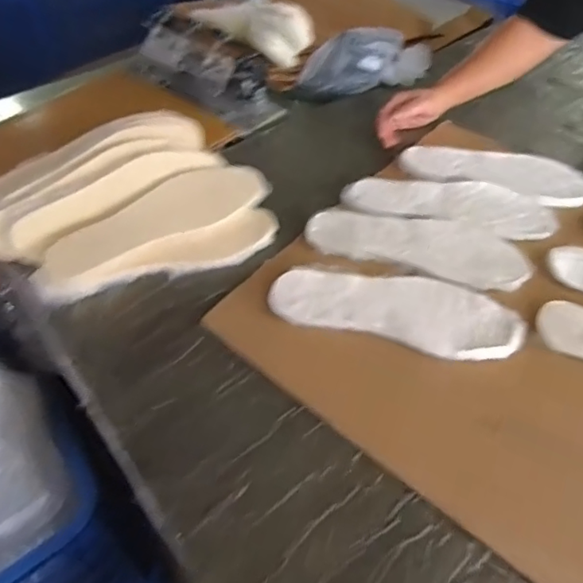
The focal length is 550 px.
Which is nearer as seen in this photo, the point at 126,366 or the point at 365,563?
the point at 365,563

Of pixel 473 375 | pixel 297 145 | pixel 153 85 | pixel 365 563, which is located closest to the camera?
pixel 365 563

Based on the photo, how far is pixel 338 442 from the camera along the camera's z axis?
584mm

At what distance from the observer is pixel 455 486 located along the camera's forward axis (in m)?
0.575

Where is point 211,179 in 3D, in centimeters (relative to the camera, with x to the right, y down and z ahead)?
(-10.1, -15.7, 73.8)

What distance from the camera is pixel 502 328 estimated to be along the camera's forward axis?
0.616 meters

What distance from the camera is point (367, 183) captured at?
2.566 feet

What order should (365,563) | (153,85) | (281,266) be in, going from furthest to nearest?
(153,85) → (281,266) → (365,563)

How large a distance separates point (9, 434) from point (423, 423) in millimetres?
482

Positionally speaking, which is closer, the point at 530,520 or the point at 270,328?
the point at 530,520

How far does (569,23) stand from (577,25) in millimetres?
27

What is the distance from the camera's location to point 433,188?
30.31 inches

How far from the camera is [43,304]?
0.700m

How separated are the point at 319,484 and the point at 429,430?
0.126 meters

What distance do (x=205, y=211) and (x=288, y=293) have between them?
0.177 metres

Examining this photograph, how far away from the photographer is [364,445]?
59.9 centimetres

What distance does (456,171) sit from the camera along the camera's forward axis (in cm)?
79.7

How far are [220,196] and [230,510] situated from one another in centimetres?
38.2

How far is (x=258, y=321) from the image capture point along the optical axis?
664mm

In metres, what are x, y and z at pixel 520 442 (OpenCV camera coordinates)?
(0.235, 0.145, 0.567)

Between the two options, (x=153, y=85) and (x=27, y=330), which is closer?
(x=27, y=330)

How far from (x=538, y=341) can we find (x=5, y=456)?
2.060 feet

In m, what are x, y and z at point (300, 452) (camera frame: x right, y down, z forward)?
(0.015, 0.149, 0.581)
